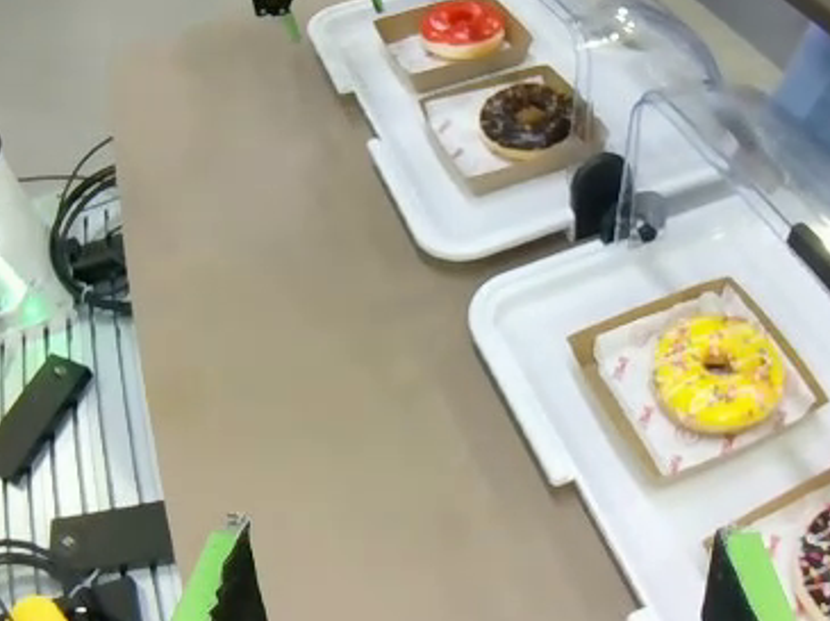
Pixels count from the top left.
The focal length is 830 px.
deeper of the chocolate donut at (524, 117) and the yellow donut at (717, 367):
chocolate donut
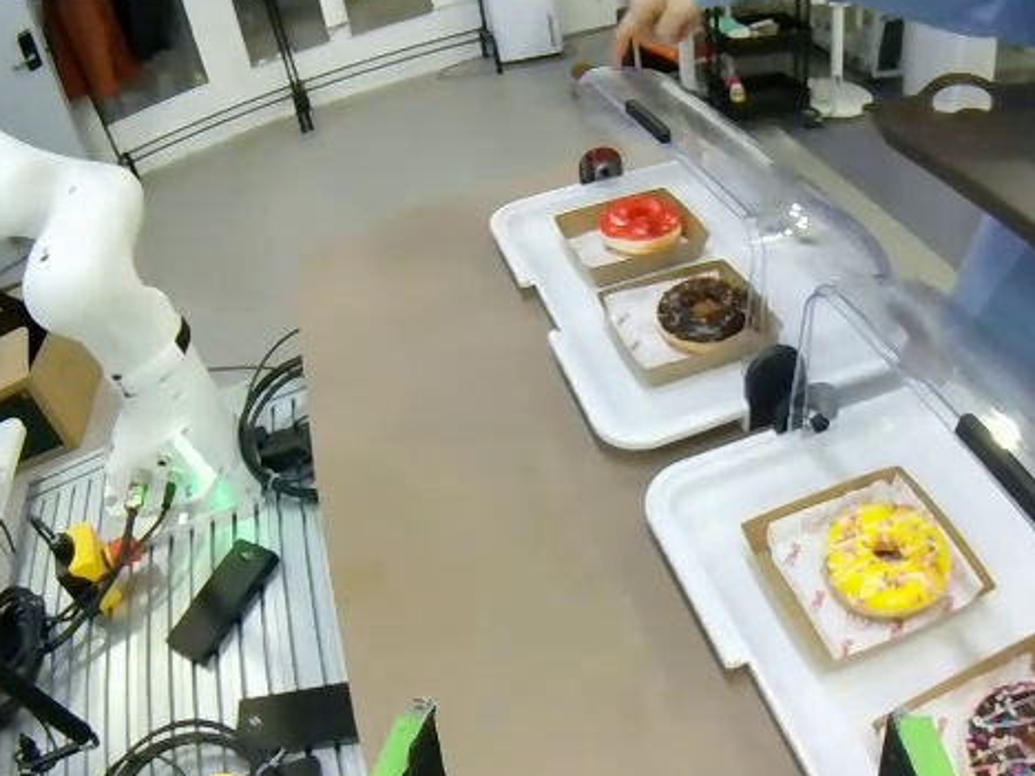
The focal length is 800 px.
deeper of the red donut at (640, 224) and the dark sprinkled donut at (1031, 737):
red donut
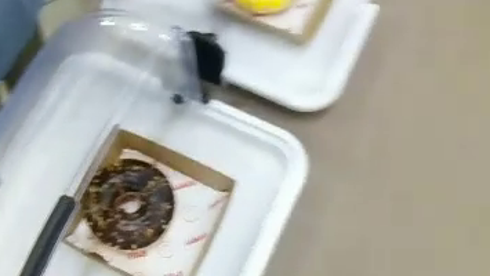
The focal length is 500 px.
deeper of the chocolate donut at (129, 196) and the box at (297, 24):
box
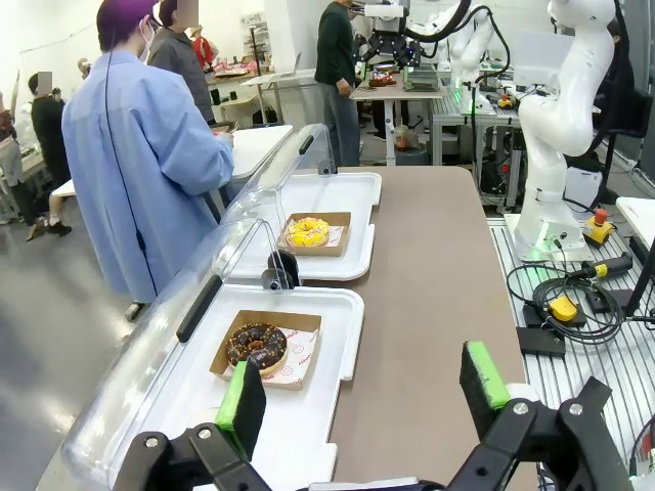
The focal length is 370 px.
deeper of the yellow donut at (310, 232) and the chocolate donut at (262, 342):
yellow donut
